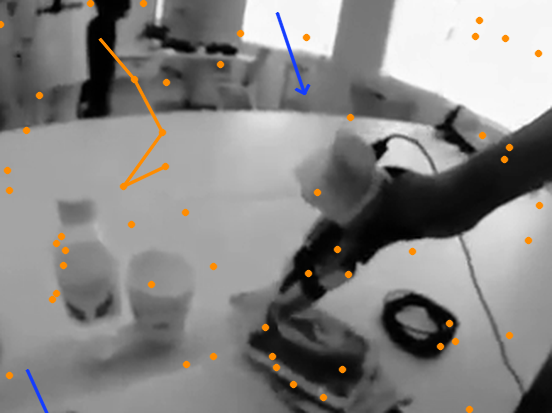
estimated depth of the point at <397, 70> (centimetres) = 294.2
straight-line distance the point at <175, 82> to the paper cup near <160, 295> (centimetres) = 390.2
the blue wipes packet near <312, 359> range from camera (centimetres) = 33.6
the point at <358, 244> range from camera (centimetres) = 33.2
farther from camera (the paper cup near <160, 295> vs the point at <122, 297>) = point at <122, 297>
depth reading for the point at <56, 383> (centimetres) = 26.7
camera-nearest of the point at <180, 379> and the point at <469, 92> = point at <180, 379>
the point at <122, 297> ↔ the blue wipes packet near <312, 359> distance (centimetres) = 23.4
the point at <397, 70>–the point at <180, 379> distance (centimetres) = 321.0
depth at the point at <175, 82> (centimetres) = 376.6
